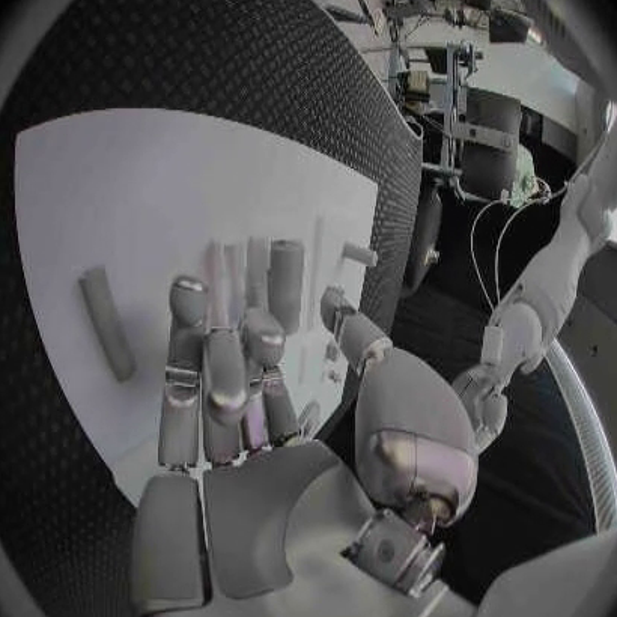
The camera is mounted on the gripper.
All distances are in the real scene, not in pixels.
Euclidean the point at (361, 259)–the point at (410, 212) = 40 cm
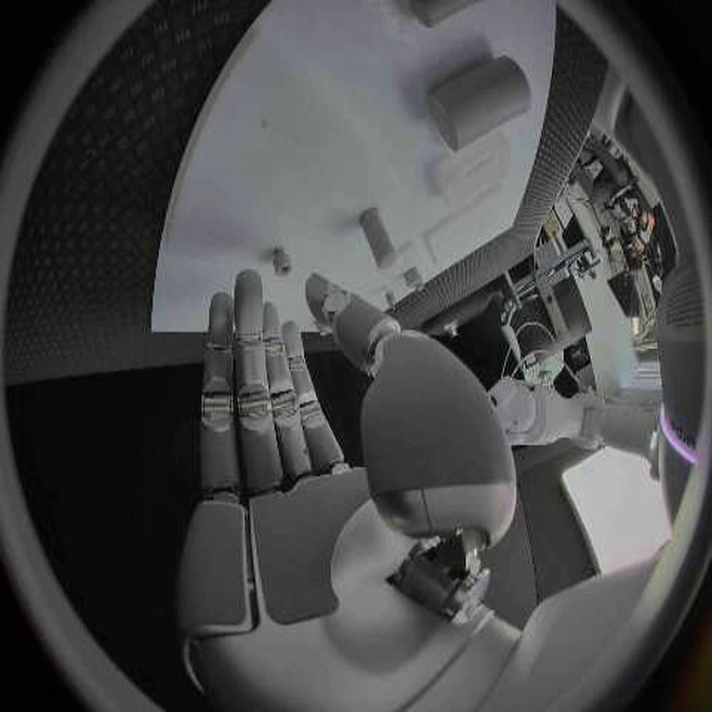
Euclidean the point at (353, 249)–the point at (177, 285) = 16 cm
